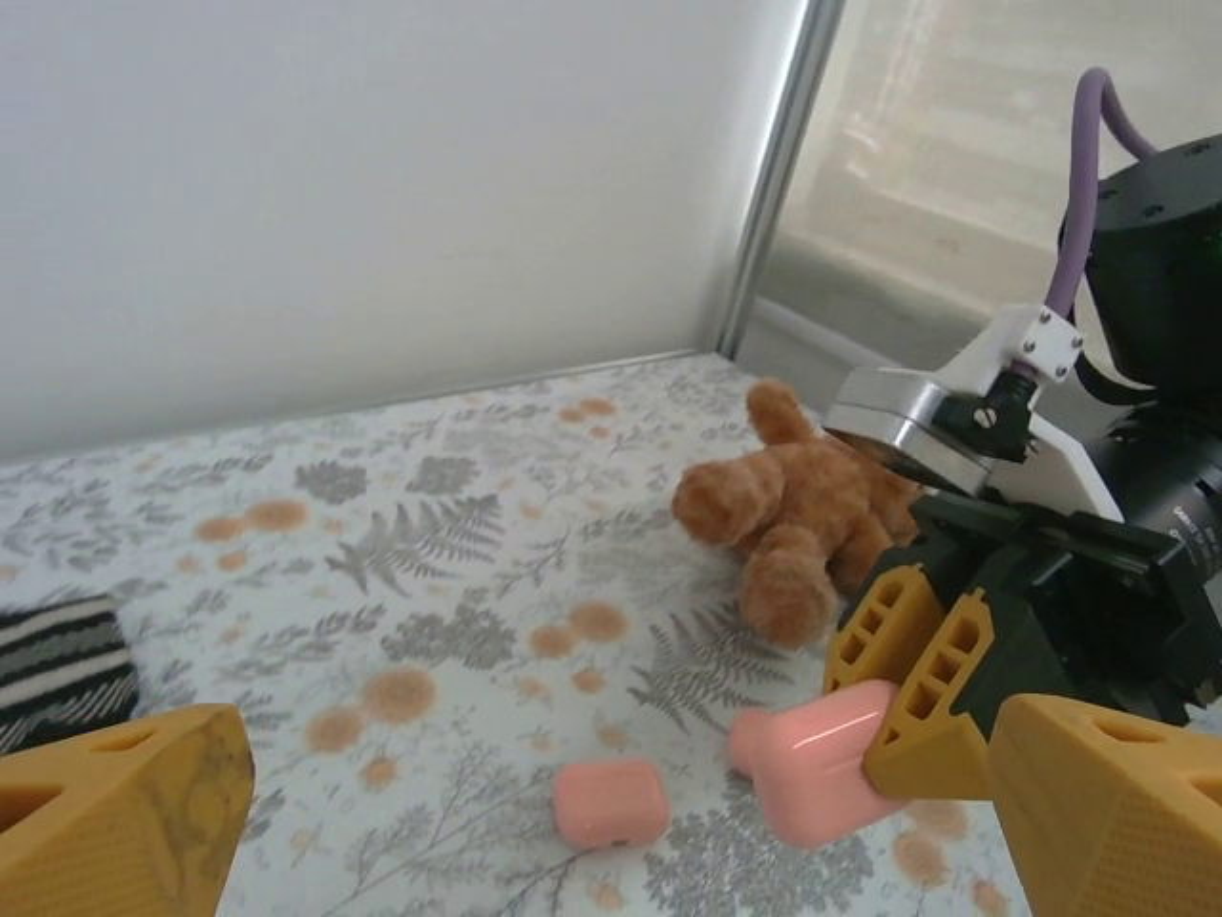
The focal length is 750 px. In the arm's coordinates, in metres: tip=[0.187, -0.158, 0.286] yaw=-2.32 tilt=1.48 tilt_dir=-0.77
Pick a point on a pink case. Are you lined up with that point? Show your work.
Pink case: pixel (613, 803)
Where the gripper would land if lowered vertically: below the image
Error right in the image ≈ 0.049 m
Error up in the image ≈ 0.179 m
Image right, in the arm's axes = (cos(yaw), sin(yaw)) = (cos(-2.32), sin(-2.32)) = (-0.681, -0.732)
Image up, in the arm's axes = (-sin(yaw), cos(yaw)) = (0.732, -0.681)
Move = error right × image right + error up × image up = 0.049 × (-0.681, -0.732) + 0.179 × (0.732, -0.681) = (0.098, -0.158) m
Goal = tip + move = (0.187, -0.158) + (0.098, -0.158) = (0.285, -0.316) m
Distance to move = √(0.098² + (-0.158)²) = 0.186 m
Lined up (within 0.02 m)? 0.186 ≥ 0.02, so no
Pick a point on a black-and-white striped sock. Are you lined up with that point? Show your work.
Black-and-white striped sock: pixel (69, 682)
Where the gripper would land if lowered vertically: below the image
Error right in the image ≈ -0.241 m
Error up in the image ≈ 0.213 m
Image right, in the arm's axes = (cos(yaw), sin(yaw)) = (cos(-2.32), sin(-2.32)) = (-0.681, -0.732)
Image up, in the arm's axes = (-sin(yaw), cos(yaw)) = (0.732, -0.681)
Move = error right × image right + error up × image up = -0.241 × (-0.681, -0.732) + 0.213 × (0.732, -0.681) = (0.320, 0.031) m
Goal = tip + move = (0.187, -0.158) + (0.320, 0.031) = (0.507, -0.127) m
Distance to move = √(0.320² + 0.031²) = 0.321 m
Lined up (within 0.02 m)? 0.321 ≥ 0.02, so no
